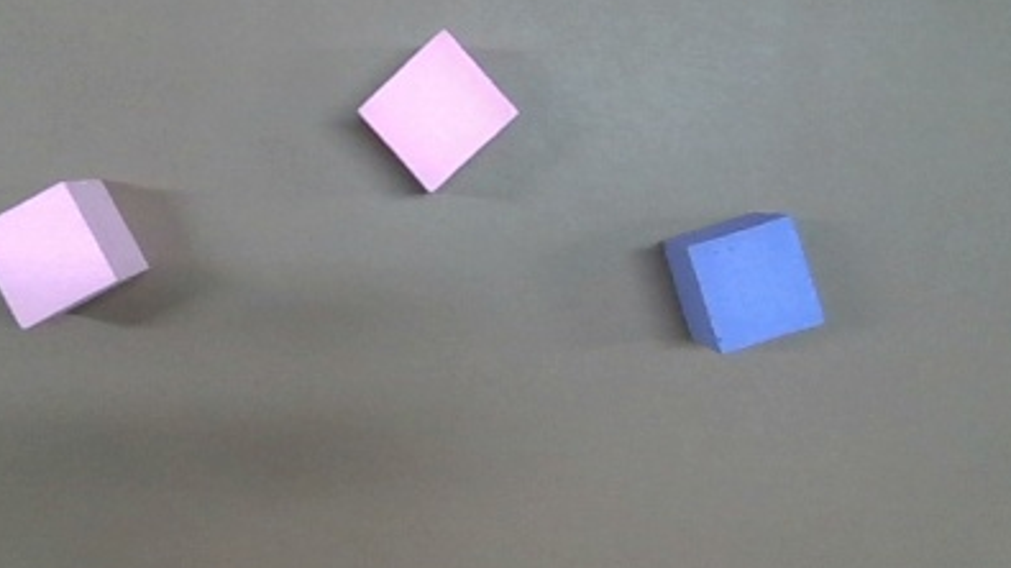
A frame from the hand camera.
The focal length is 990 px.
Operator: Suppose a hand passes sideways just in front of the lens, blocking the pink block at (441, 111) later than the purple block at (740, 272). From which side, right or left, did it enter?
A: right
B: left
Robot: A
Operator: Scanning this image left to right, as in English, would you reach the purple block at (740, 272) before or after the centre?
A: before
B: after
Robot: B
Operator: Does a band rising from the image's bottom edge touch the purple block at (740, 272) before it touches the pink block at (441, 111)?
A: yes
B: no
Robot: A
